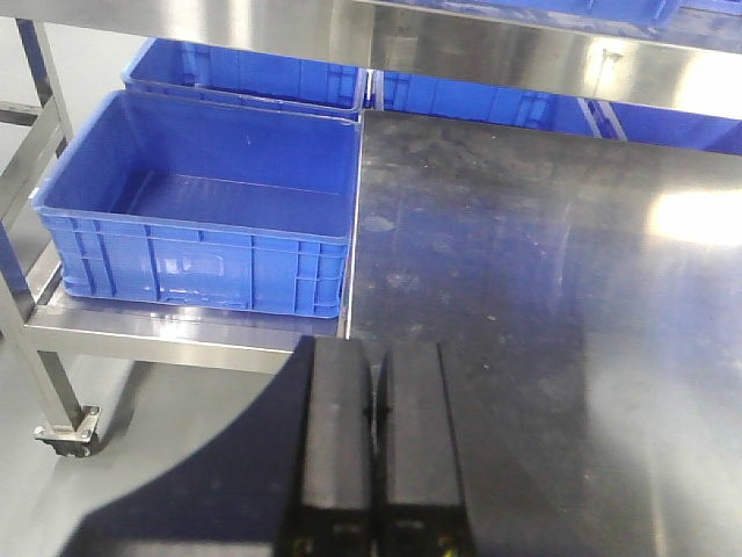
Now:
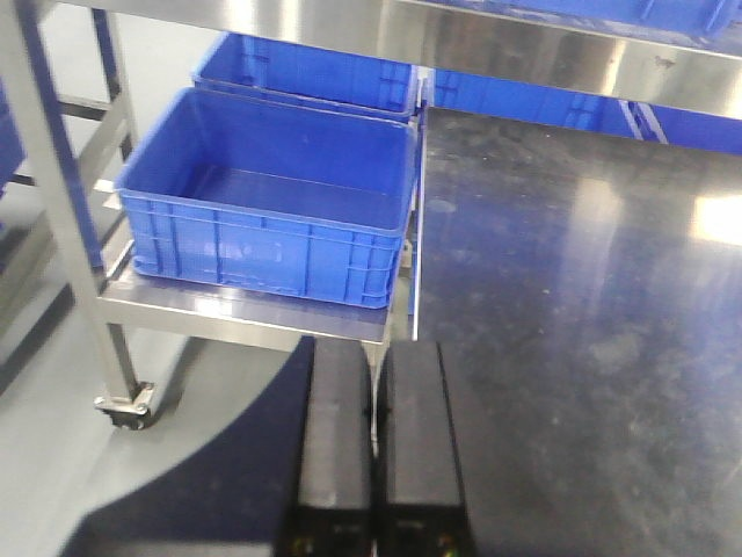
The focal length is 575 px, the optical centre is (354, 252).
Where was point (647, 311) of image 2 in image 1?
[602, 334]
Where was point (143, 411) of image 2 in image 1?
[88, 438]
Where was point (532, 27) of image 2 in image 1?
[471, 21]
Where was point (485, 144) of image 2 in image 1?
[426, 150]
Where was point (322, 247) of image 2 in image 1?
[267, 259]
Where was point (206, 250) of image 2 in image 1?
[142, 266]
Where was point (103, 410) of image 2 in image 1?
[44, 440]
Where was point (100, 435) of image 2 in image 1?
[43, 465]
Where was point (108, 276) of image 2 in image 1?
[36, 301]
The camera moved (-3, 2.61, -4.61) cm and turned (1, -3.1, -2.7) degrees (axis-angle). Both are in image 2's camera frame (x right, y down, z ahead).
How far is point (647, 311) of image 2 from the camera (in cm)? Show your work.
In image 1: (602, 334)
Lens distortion: small
With the camera's turn undone = (602, 334) rotated by (-1, 3.1, 2.7) degrees = (636, 359)
Shift in y = 359 − 311 = 48 px
Pixels from centre = 359 − 252 = 107 px
Depth = (focal length × move down − pixels from centre × move ahead) / shift = (575 × 2.61 − 107 × (-4.61)) / 48 = (1500.75 − (-493.27)) / 48 = 1994.02 / 48 = 41.5 cm
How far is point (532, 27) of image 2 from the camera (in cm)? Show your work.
In image 1: (471, 21)
Lens distortion: small
With the camera's turn undone = (471, 21) rotated by (-1, 3.1, 2.7) degrees = (514, 36)
Shift in x = 514 − 532 = -18 px
Pixels from centre = 514 − 354 = 160 px
Depth = (focal length × move right − pixels from centre × move ahead) / shift = (575 × (-3) − 160 × (-4.61)) / (-18) = (-1725 − (-737.6)) / (-18) = -987.4 / (-18) = 54.9 cm
